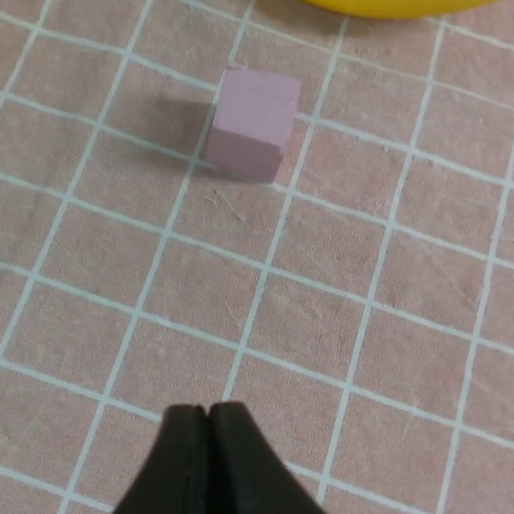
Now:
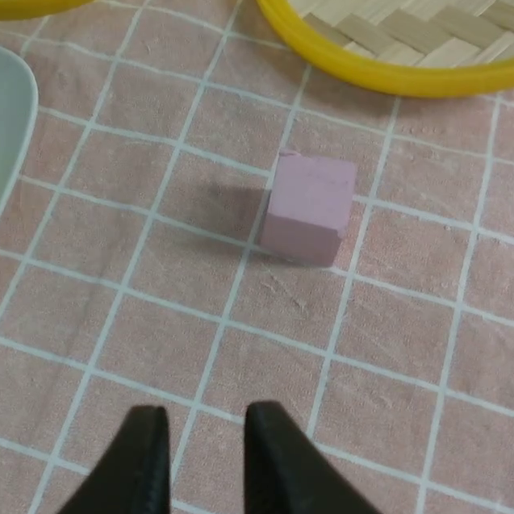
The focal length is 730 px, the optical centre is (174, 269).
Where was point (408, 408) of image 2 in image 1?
[337, 319]
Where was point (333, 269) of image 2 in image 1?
[274, 186]
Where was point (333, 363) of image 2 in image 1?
[270, 275]
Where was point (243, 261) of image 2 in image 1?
[187, 175]
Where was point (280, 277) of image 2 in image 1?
[223, 192]
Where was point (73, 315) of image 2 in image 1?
[17, 223]
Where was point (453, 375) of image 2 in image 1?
[380, 289]
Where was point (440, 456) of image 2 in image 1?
[364, 363]
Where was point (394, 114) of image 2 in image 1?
[342, 33]
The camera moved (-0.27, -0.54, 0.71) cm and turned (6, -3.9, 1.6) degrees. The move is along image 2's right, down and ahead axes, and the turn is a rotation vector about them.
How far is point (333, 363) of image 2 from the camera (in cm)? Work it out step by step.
Match in image 1: (270, 275)
Lens distortion: small
Without the rotation = (270, 275) rotated by (-6, 3.9, -1.6) degrees = (323, 349)
Parallax in y = 349 - 363 = -14 px
Pixels from centre = 349 - 269 = 80 px
Depth = (focal length * move down - pixels from centre * move ahead) / parallax = (730 * (-0.54) - 80 * 0.71) / (-14) = (-394.2 - 56.8) / (-14) = -451 / (-14) = 32.2 cm
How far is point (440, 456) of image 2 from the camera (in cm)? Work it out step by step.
Match in image 1: (364, 363)
Lens distortion: small
Without the rotation = (364, 363) rotated by (-6, 3.9, -1.6) degrees = (426, 439)
Parallax in y = 439 - 456 = -17 px
Pixels from centre = 439 - 269 = 170 px
Depth = (focal length * move down - pixels from centre * move ahead) / parallax = (730 * (-0.54) - 170 * 0.71) / (-17) = (-394.2 - 120.7) / (-17) = -514.9 / (-17) = 30.3 cm
